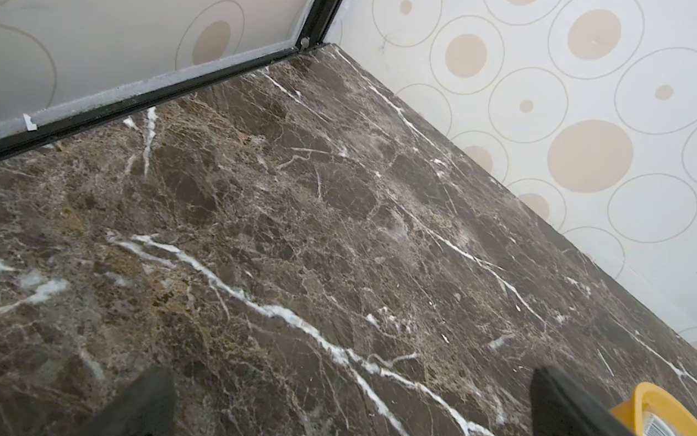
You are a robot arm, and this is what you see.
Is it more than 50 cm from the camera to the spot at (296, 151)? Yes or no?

no

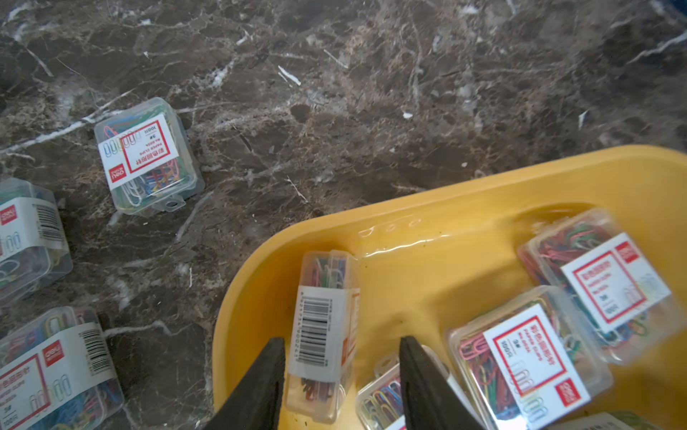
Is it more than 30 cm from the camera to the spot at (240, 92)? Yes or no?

no

